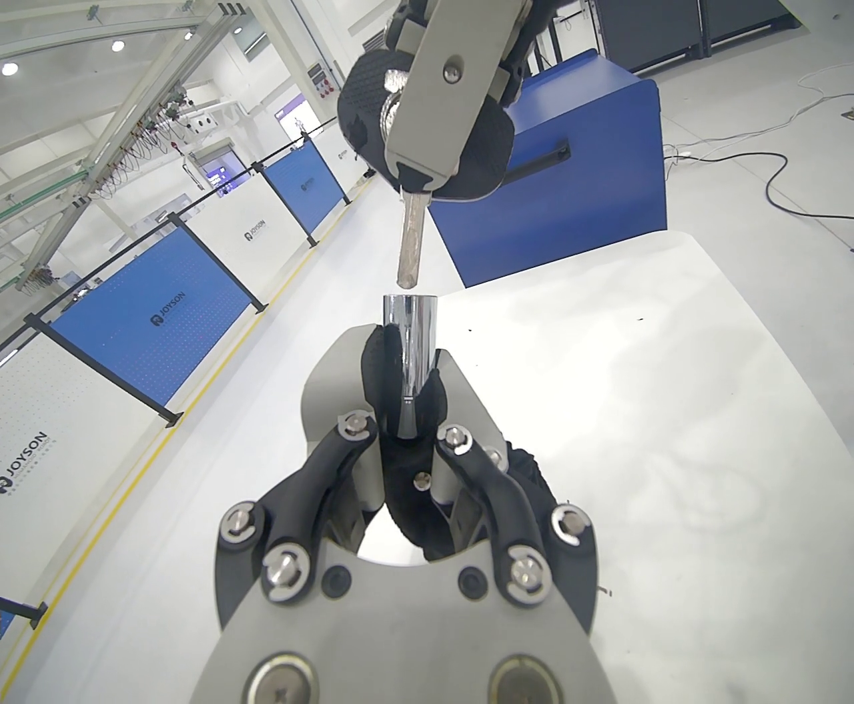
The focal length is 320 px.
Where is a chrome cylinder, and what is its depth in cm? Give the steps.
Position in the image: (407, 316)
Endpoints: (410, 295), (410, 438)
Apparent size = 438 - 295 = 143 px
True size ~ 4.8 cm
Distance from the camera = focal length * true size / apparent size = 320 * 4.8 / 143 = 10.7 cm
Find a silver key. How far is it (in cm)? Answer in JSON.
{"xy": [416, 204], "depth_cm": 10.0}
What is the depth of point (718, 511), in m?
0.25
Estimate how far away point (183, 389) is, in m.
2.73
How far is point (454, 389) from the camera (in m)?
0.10
